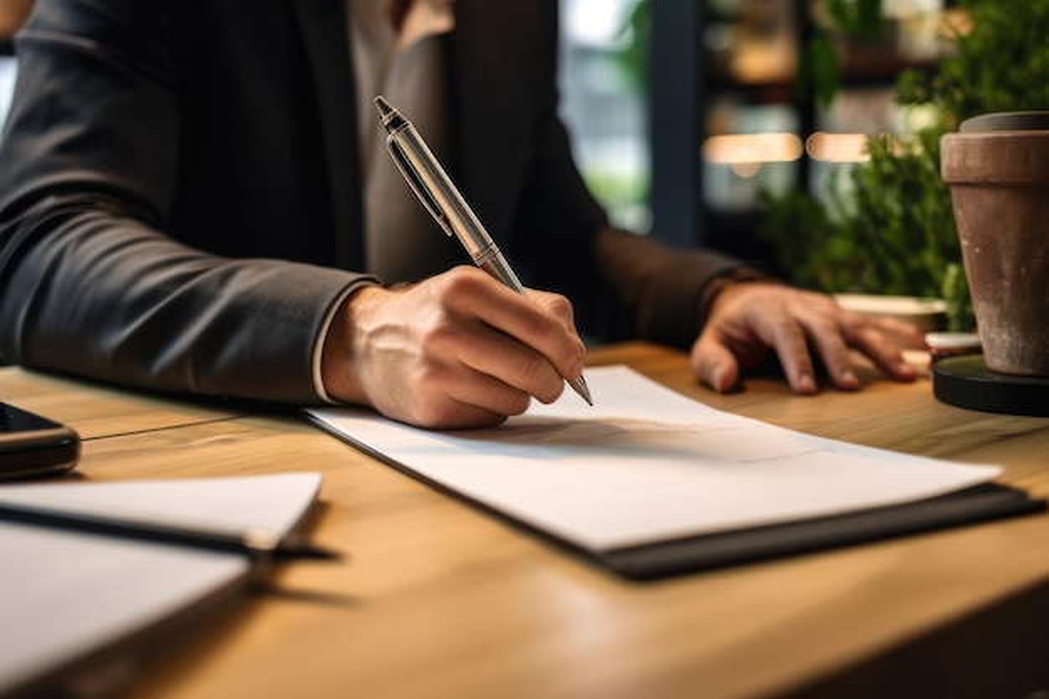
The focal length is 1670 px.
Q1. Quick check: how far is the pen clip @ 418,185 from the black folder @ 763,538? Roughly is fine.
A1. 25cm

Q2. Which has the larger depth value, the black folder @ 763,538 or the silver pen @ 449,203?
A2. the silver pen

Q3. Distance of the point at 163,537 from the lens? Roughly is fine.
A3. 51cm

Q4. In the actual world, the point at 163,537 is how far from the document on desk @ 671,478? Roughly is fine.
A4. 18cm

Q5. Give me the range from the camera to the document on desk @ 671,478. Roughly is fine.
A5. 60cm

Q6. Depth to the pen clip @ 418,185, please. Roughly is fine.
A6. 72cm

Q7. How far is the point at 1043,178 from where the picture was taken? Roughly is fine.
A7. 70cm

